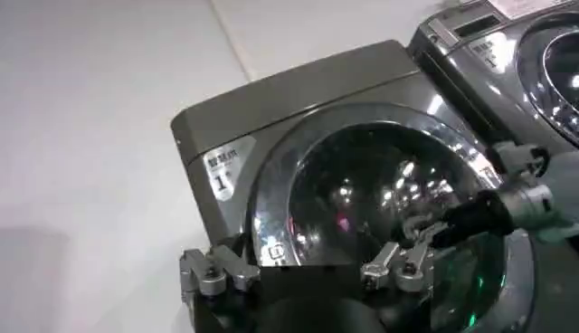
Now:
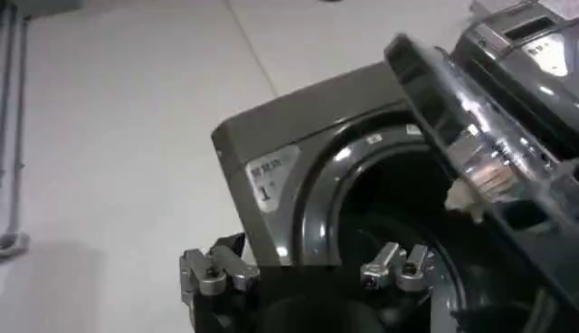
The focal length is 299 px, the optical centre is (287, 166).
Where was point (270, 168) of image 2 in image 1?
[226, 158]
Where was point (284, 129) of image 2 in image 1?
[242, 120]
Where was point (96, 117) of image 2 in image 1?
[54, 97]
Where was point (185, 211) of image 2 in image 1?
[152, 195]
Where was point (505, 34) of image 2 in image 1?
[454, 31]
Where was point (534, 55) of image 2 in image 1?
[478, 53]
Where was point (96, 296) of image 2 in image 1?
[60, 280]
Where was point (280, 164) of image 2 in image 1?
[235, 154]
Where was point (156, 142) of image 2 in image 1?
[120, 125]
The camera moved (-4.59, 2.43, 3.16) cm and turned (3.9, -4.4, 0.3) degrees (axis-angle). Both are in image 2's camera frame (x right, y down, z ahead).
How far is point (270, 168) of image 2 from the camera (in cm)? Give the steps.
Match in image 1: (226, 158)
Lens distortion: small
Without the rotation = (226, 158) rotated by (-3.9, 4.4, -0.3) degrees = (250, 179)
Disparity in x = 250 - 270 = -20 px
Pixels from centre = 250 - 287 = -37 px
Depth = (focal length * move right - pixels from centre * move ahead) / disparity = (299 * (-4.59) - (-37) * 3.16) / (-20) = (-1372.41 - (-116.92)) / (-20) = -1255.49 / (-20) = 62.8 cm
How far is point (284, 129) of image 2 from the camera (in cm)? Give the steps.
Match in image 1: (242, 120)
Lens distortion: small
Without the rotation = (242, 120) rotated by (-3.9, 4.4, -0.3) degrees = (265, 141)
Disparity in x = 265 - 284 = -19 px
Pixels from centre = 265 - 287 = -22 px
Depth = (focal length * move right - pixels from centre * move ahead) / disparity = (299 * (-4.59) - (-22) * 3.16) / (-19) = (-1372.41 - (-69.52)) / (-19) = -1302.89 / (-19) = 68.6 cm
